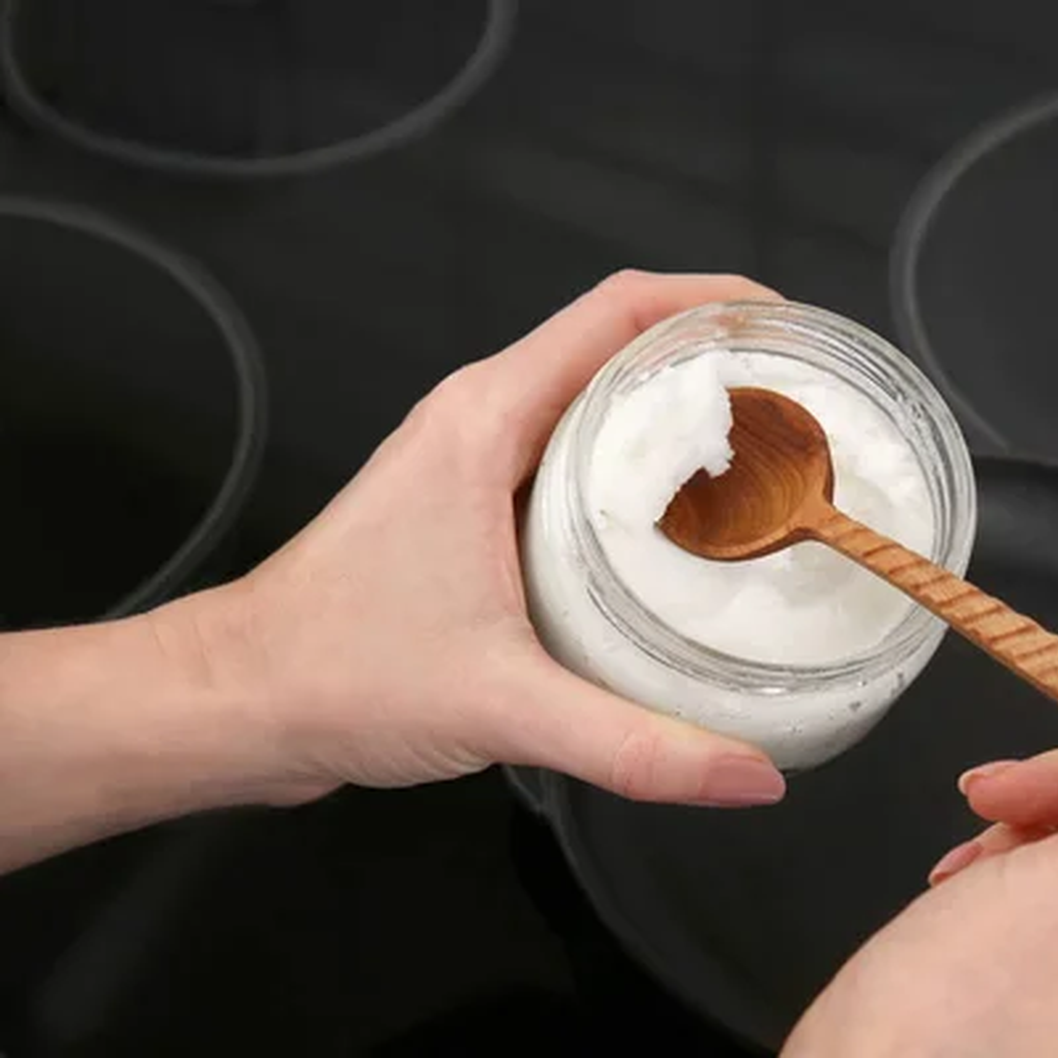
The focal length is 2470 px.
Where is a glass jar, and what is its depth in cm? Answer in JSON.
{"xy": [683, 662], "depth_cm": 45.8}
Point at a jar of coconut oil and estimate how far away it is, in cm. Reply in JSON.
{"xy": [768, 609], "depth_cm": 47.4}
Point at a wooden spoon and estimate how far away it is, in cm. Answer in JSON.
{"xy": [802, 511], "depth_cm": 46.2}
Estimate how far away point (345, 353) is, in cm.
61.1
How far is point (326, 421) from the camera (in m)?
0.601
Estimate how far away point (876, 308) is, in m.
0.618
